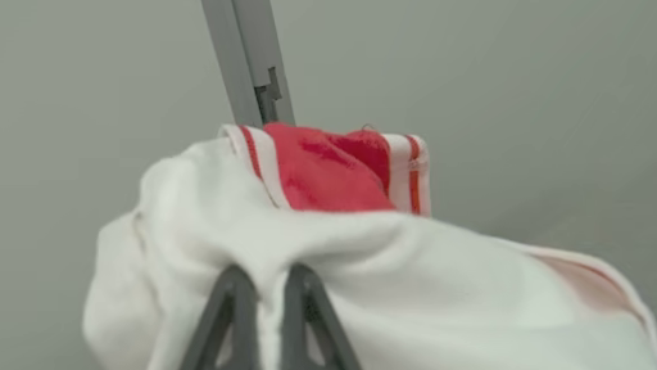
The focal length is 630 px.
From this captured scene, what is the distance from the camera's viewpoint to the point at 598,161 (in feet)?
3.369

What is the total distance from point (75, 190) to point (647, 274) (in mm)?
475

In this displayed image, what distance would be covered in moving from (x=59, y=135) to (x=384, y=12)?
35.7cm

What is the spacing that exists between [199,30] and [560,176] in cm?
63.6

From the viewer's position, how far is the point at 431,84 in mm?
766

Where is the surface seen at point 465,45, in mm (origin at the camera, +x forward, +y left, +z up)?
(772, -160, 162)

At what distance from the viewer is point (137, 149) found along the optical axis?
572 mm

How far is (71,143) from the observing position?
1.752ft

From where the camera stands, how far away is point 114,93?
1.786ft

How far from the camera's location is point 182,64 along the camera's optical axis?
0.572 metres

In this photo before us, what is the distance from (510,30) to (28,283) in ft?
2.032

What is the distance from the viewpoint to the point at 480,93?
0.819 meters

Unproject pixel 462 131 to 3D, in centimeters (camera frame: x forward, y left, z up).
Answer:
(82.6, -17.0, 6.6)

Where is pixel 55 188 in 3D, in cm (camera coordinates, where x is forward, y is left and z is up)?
(54.0, 23.9, -0.3)

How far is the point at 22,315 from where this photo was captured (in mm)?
558

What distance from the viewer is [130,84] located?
1.799 ft
